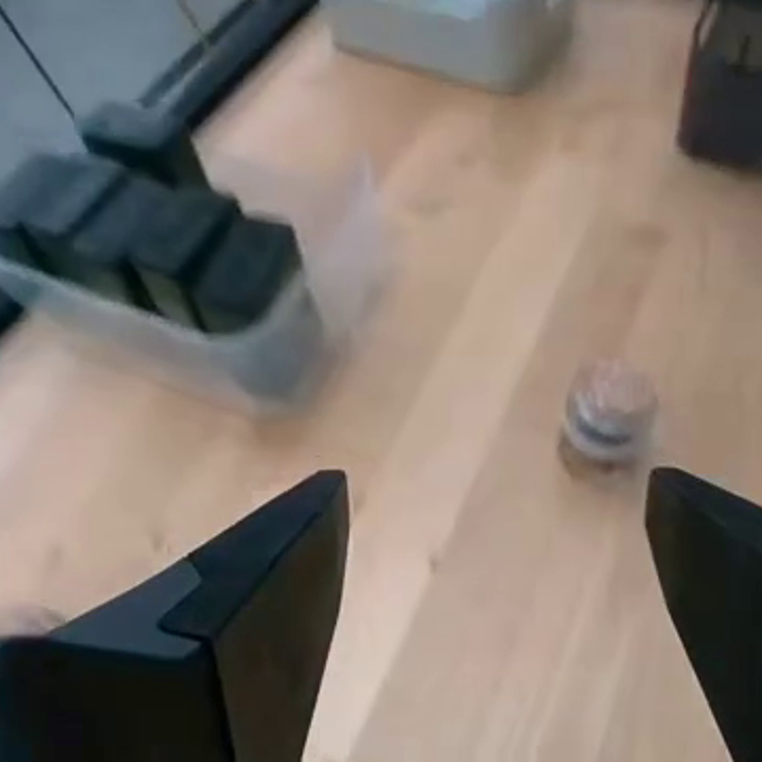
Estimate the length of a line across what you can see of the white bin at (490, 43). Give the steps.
Actual size: about 18.0 cm
Edge pixels: (339, 46), (564, 46)
Size in the image = 564 - 339 = 225 px
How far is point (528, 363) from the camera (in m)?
0.387
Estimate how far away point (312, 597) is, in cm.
9.0
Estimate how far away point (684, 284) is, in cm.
41.2
